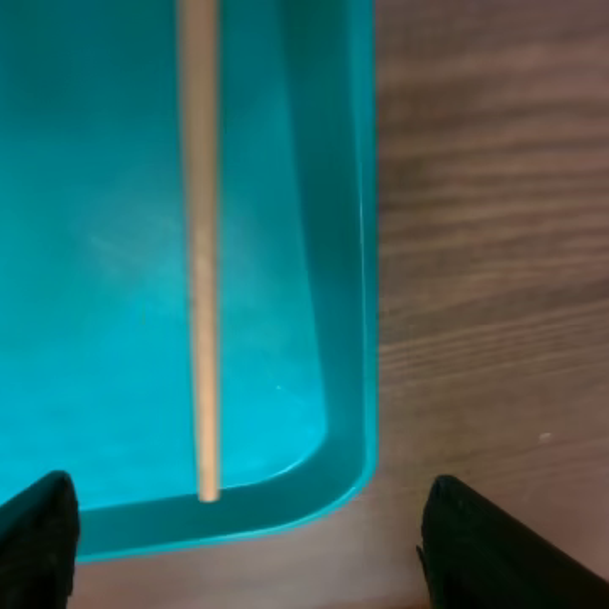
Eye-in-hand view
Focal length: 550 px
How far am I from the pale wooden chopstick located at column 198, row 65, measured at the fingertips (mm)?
Approximately 82 mm.

